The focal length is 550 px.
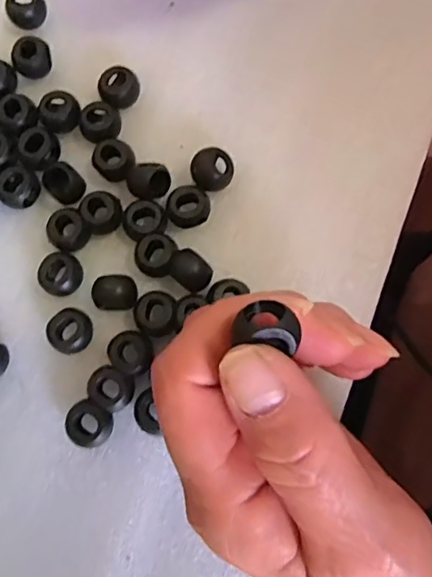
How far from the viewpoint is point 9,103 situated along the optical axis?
245mm

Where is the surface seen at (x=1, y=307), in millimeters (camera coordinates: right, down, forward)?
(-98, 8, 245)

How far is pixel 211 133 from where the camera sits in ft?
0.83

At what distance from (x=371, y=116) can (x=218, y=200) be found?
0.270 feet

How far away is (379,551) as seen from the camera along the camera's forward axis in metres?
0.14

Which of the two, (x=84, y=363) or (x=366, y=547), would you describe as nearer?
(x=366, y=547)

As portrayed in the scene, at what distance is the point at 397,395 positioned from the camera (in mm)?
361

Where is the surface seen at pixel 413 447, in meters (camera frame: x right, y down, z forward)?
(0.118, 0.096, 0.344)

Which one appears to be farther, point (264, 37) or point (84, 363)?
point (264, 37)

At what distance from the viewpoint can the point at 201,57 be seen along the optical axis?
26.4 cm

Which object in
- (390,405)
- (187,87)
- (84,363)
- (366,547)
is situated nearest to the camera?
(366,547)

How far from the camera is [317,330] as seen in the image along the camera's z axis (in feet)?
0.57

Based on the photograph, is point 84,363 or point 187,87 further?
point 187,87

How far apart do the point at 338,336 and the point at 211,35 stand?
0.557 feet

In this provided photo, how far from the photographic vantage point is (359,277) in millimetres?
231

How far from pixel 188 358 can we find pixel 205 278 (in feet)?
0.27

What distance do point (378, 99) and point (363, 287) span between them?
0.310 feet

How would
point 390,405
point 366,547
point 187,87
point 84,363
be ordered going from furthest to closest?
1. point 390,405
2. point 187,87
3. point 84,363
4. point 366,547

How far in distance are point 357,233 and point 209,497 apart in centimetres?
13.2

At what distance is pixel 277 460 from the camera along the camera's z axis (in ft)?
0.46

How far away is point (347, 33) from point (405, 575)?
0.24 meters

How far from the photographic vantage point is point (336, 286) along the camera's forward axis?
0.760ft

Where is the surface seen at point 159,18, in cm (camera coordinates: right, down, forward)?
(-2.8, -13.2, 26.8)
